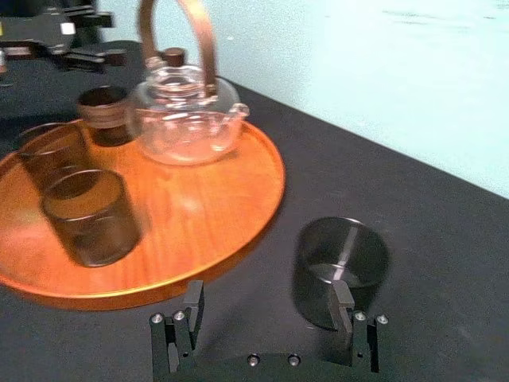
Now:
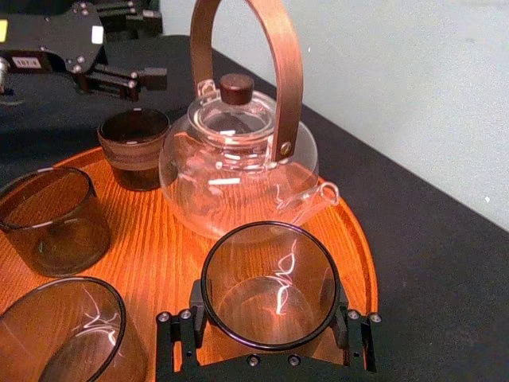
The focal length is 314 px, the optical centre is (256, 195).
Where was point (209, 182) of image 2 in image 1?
[165, 118]
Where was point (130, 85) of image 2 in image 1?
[100, 61]
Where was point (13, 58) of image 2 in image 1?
[8, 48]
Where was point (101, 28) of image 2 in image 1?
[72, 23]
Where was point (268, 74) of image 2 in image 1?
hidden
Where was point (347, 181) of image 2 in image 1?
[268, 125]
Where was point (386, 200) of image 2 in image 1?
[294, 133]
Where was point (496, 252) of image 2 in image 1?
[364, 152]
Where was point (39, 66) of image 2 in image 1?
[28, 53]
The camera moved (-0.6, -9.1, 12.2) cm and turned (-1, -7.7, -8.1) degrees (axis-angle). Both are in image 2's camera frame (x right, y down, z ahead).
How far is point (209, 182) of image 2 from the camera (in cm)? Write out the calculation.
Match in image 1: (165, 118)
Lens distortion: small
Corrected for the turn = (165, 118) rotated by (1, 7.7, 8.1) degrees = (221, 105)
Shift in y = 105 - 182 = -77 px
Pixels from centre = 105 - 195 = -90 px
Depth = (focal length × move down - pixels from centre × move ahead) / shift = (314 × (-9.1) - (-90) × 12.2) / (-77) = (-2857.4 - (-1098)) / (-77) = -1759.4 / (-77) = 22.8 cm
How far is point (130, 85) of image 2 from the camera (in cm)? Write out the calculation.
Match in image 1: (100, 61)
Lens distortion: small
Corrected for the turn = (100, 61) rotated by (1, 7.7, 8.1) degrees = (168, 45)
Shift in y = 45 - 85 = -40 px
Pixels from centre = 45 - 195 = -150 px
Depth = (focal length × move down - pixels from centre × move ahead) / shift = (314 × (-9.1) - (-150) × 12.2) / (-40) = (-2857.4 - (-1830)) / (-40) = -1027.4 / (-40) = 25.7 cm
